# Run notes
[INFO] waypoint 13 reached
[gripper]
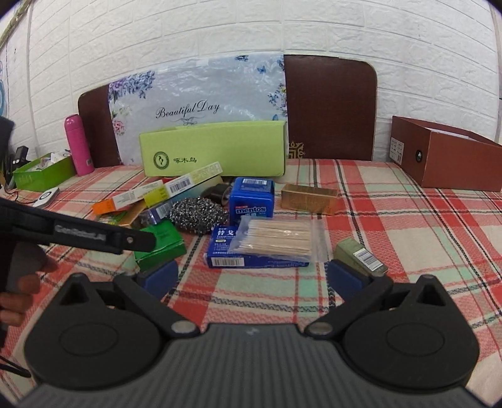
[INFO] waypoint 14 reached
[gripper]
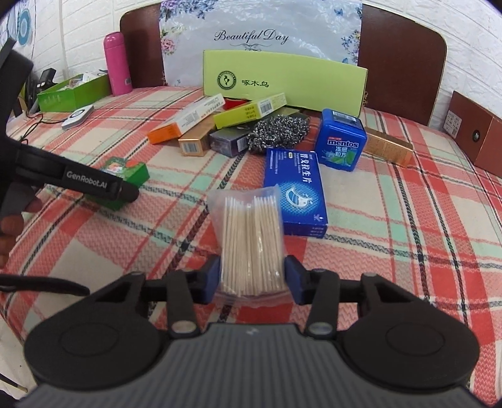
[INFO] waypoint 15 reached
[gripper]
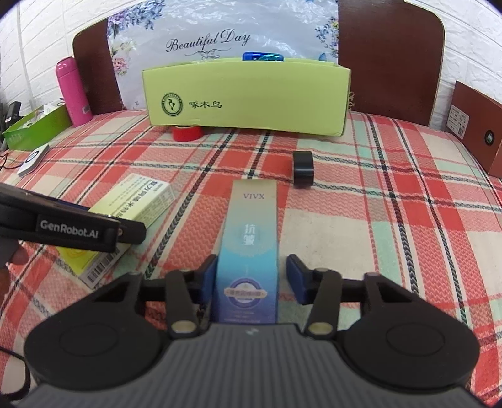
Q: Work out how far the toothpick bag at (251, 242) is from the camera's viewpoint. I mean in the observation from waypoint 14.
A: Approximately 14.4 cm.
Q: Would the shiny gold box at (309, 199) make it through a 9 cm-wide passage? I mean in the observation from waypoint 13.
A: yes
